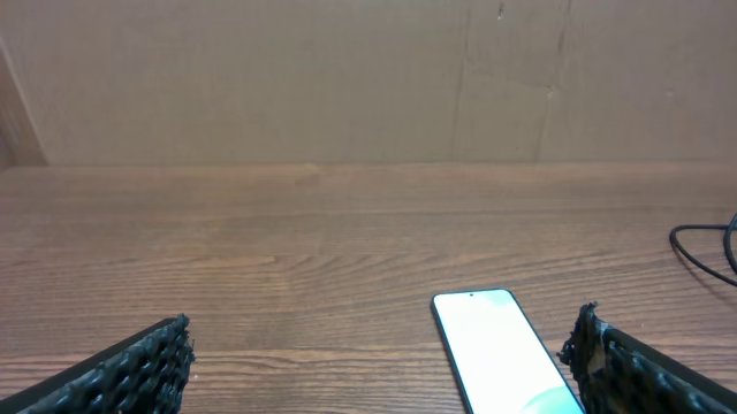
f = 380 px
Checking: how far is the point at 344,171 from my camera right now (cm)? 59 cm
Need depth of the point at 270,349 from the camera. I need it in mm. 295 mm
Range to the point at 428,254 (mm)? 404 mm
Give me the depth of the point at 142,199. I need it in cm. 52 cm
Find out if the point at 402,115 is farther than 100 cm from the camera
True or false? false
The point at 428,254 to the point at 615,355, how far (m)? 0.33 m
